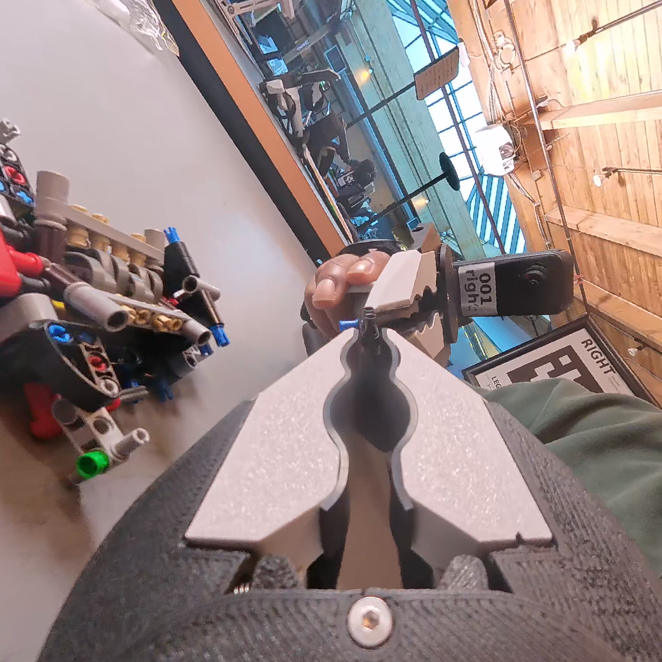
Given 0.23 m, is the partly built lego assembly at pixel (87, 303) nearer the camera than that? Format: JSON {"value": true}
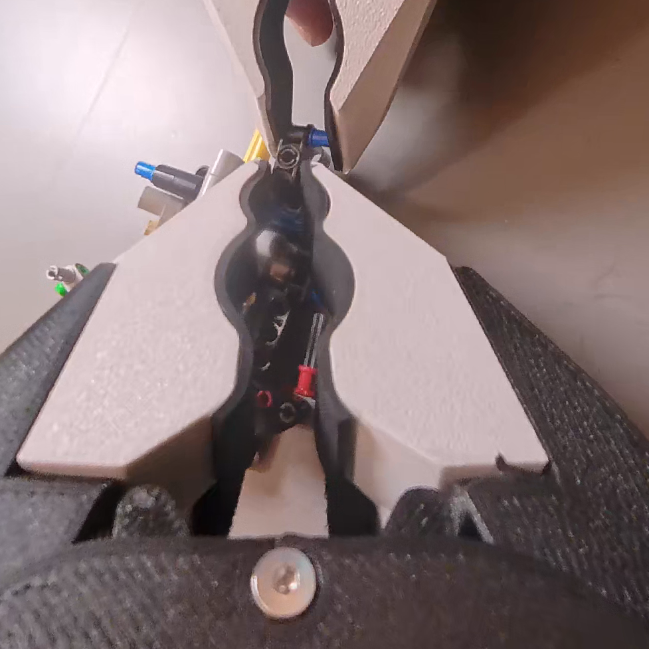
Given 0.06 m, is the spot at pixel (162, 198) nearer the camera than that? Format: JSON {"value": false}
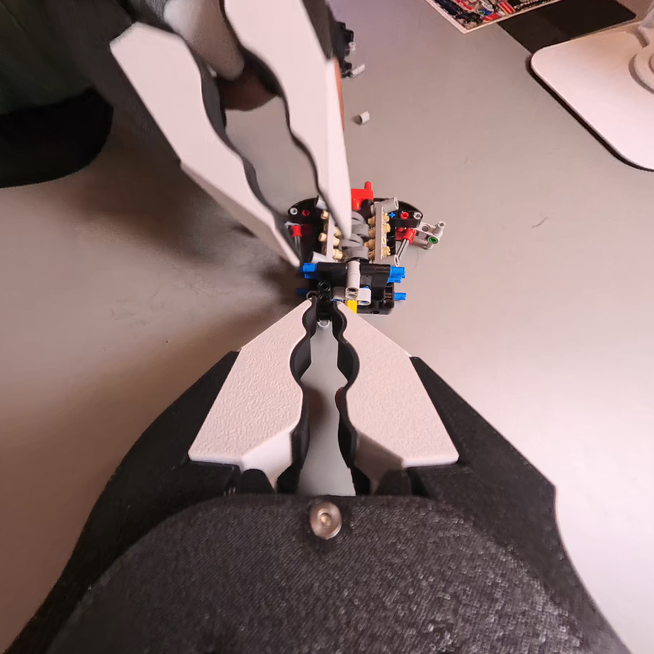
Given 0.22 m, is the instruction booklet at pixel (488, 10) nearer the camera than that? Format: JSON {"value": false}
